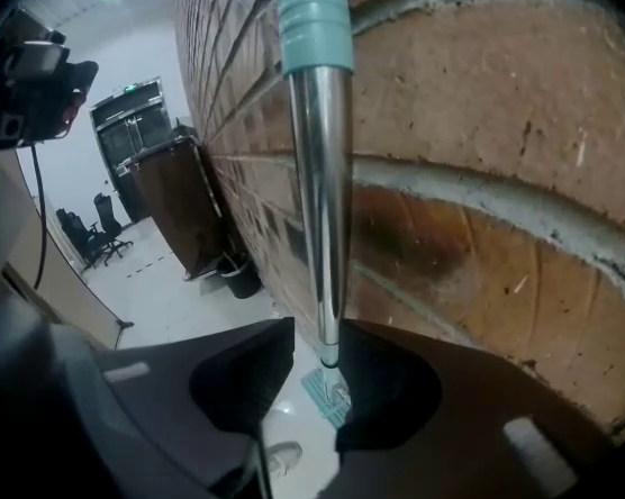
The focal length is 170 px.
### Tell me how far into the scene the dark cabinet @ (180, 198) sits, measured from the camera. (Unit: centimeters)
84.8

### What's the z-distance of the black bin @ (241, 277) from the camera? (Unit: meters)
1.067

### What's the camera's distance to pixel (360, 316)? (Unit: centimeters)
13.5

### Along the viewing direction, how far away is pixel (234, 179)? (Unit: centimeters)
38.2

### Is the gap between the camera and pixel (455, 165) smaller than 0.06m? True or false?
true

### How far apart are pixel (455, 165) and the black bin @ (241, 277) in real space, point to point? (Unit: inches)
46.0

